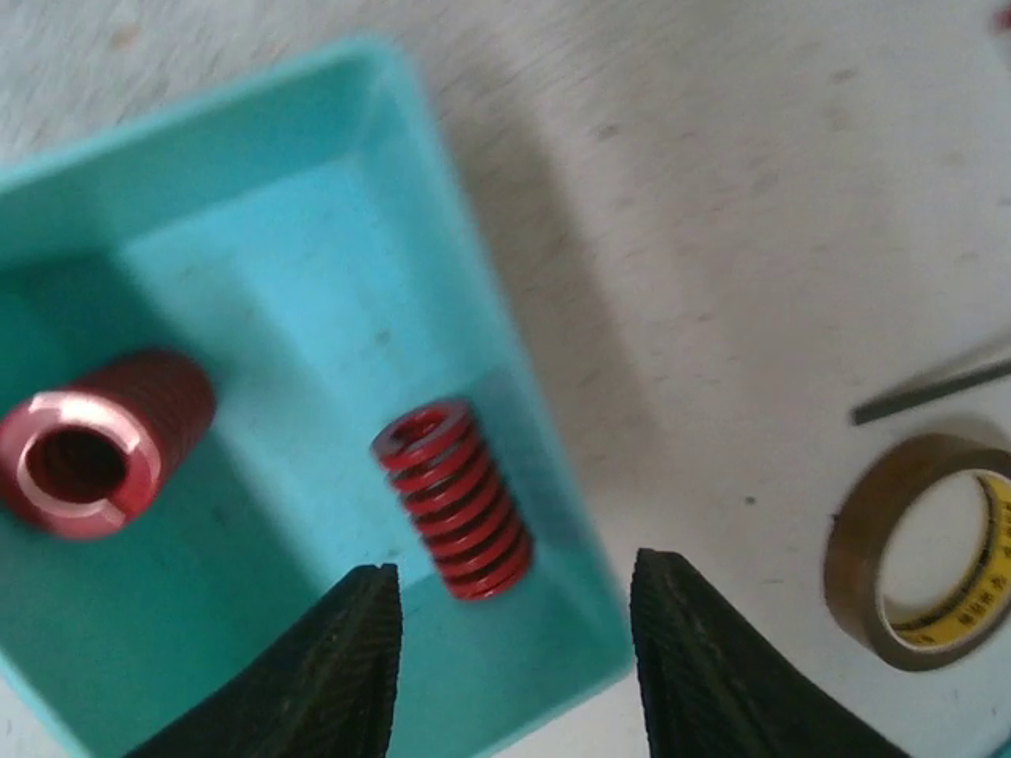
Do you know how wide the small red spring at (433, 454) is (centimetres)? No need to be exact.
3
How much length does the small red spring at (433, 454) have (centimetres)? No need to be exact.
6
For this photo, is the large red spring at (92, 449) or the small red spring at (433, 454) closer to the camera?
large red spring
